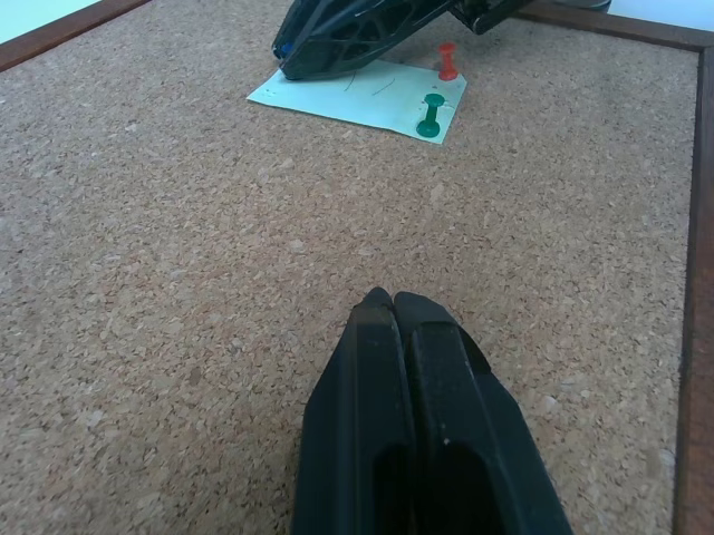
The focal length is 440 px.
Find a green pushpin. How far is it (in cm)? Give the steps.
Location: (427, 128)
Edges: (426, 137), (437, 94)
Size in the image = sqrt((437 - 426)**2 + (137 - 94)**2) = 44 px
Physical size ~ 1.5 cm
Distance from the camera = focal length * physical size / size in the image = 440 * 1.5 / 44 = 15.0 cm
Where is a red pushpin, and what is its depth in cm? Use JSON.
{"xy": [447, 73], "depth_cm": 17.7}
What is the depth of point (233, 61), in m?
0.187
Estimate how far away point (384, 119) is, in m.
0.159
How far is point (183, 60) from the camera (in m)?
0.188
